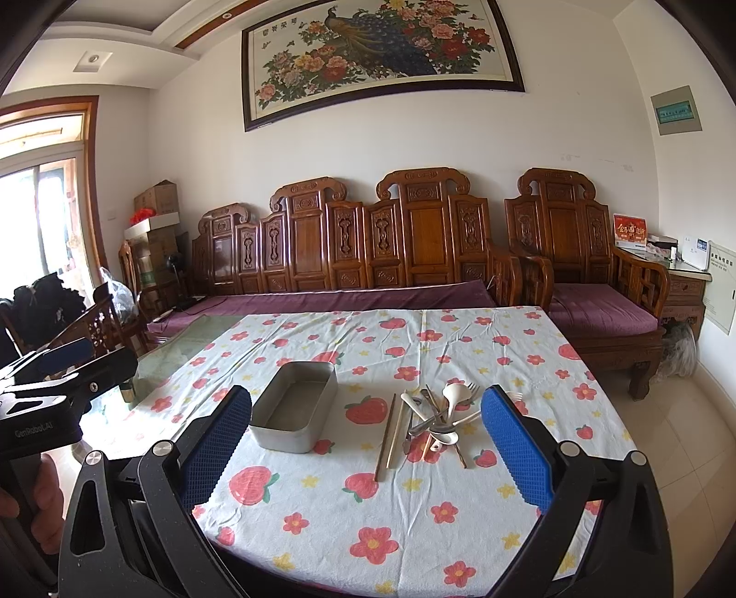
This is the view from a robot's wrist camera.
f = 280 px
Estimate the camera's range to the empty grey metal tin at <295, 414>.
50.3 centimetres
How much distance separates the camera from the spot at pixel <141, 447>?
39.5 centimetres
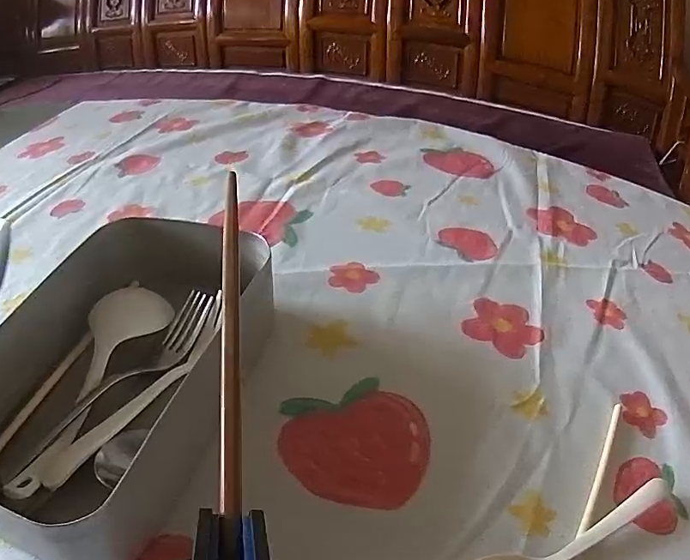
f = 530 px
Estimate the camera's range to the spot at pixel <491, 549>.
21.2 centimetres
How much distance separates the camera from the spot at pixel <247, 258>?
30.9 centimetres
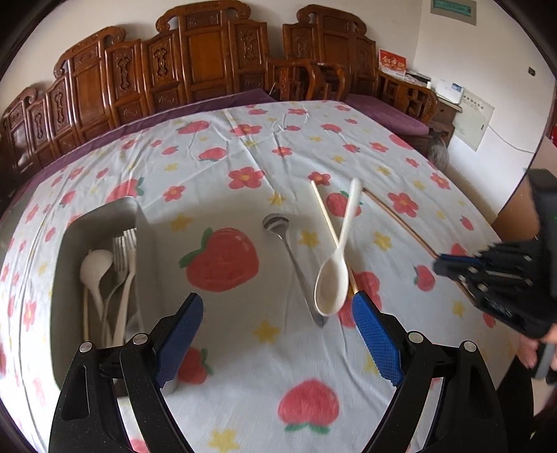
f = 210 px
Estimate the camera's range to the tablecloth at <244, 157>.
33.5 centimetres
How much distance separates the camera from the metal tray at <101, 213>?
19.0 centimetres
